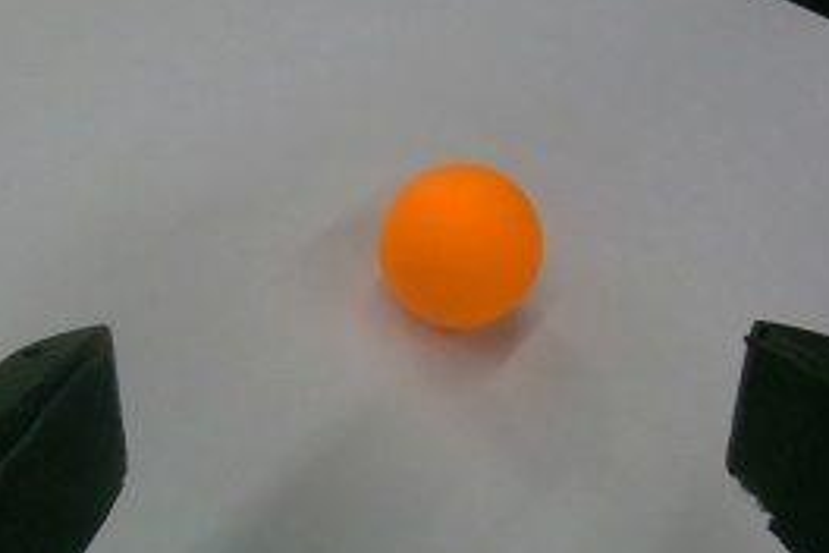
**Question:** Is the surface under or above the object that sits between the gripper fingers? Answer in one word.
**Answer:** Under

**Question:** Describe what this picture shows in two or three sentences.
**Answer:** A plain orange ball sits on a smooth, pale grey or white surface, with soft shadows around it. The dark tips of the gripper's two fingers show at the lower left and lower right edges.

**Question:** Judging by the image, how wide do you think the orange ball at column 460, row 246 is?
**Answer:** It's about 3.8 cm across.

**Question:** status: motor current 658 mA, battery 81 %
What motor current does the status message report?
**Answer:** The motor current is 658 mA.

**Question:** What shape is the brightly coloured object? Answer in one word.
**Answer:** Sphere

